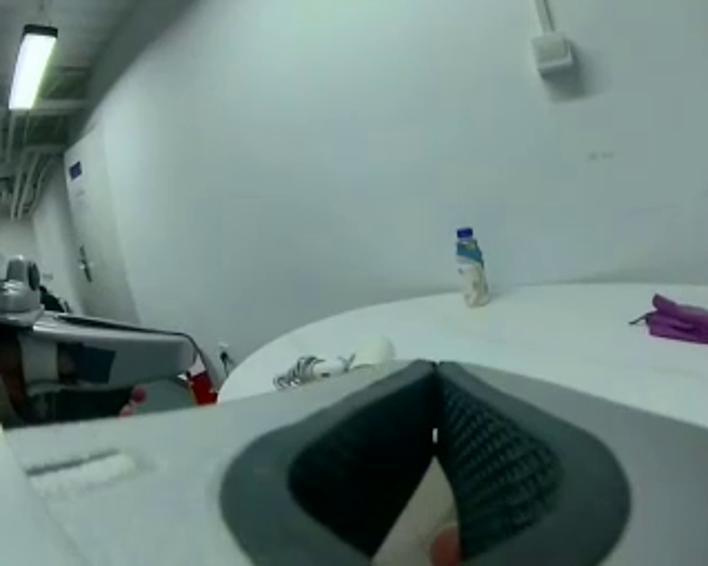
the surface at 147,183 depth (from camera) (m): 1.93
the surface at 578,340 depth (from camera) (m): 0.55
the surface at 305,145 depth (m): 1.12
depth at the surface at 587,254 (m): 0.72
